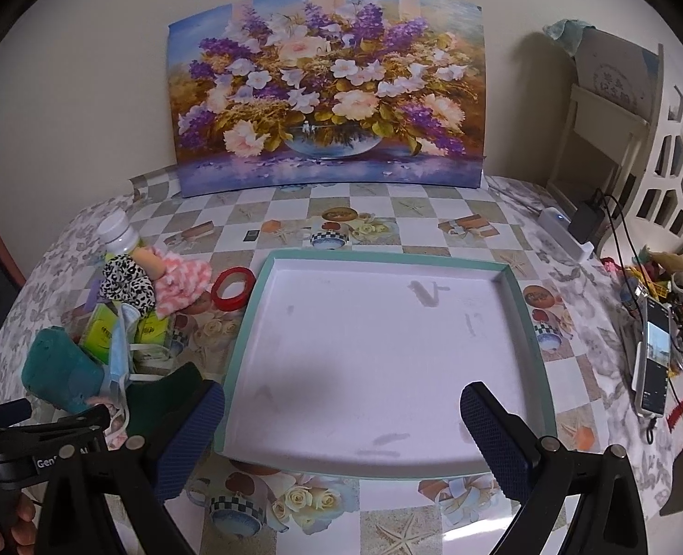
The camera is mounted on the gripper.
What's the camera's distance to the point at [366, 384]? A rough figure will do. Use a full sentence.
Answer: The point at [366, 384] lies at roughly 24 cm from the camera.
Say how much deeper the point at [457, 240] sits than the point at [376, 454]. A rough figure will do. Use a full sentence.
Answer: Depth-wise, the point at [457, 240] exceeds the point at [376, 454] by 18 cm.
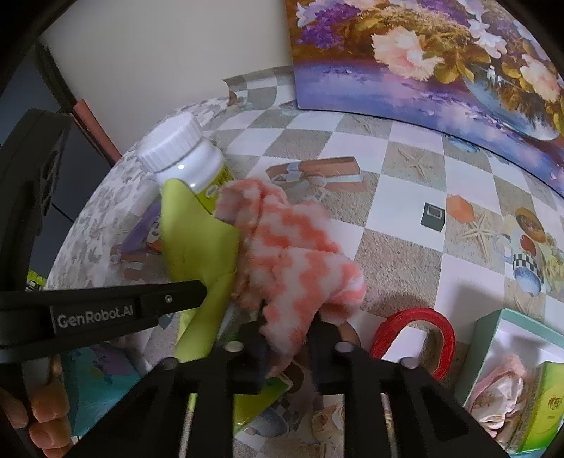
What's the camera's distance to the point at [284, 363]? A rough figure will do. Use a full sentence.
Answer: The point at [284, 363] lies at roughly 9 cm from the camera.
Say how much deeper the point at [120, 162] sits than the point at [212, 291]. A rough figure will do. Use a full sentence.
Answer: Depth-wise, the point at [120, 162] exceeds the point at [212, 291] by 28 cm.
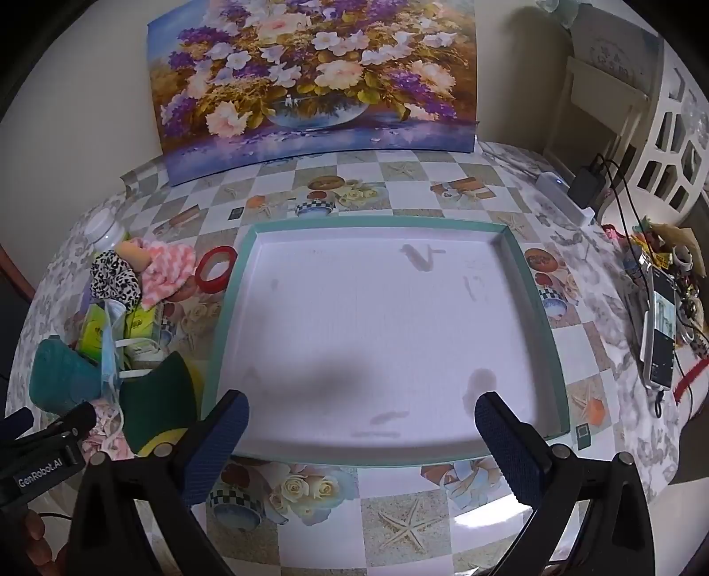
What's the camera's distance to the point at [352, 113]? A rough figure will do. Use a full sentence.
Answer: The point at [352, 113] lies at roughly 37 cm from the camera.
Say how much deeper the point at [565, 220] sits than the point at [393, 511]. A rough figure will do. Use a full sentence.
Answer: Depth-wise, the point at [565, 220] exceeds the point at [393, 511] by 16 cm.
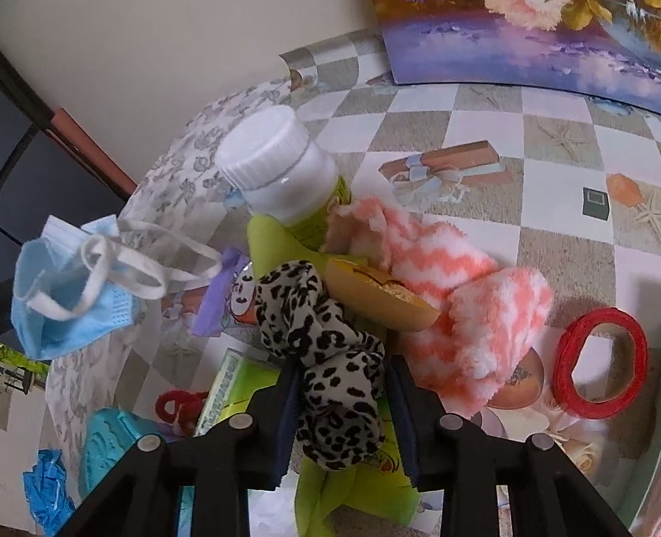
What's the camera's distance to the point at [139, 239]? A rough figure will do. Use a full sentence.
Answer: The point at [139, 239] lies at roughly 39 cm from the camera.
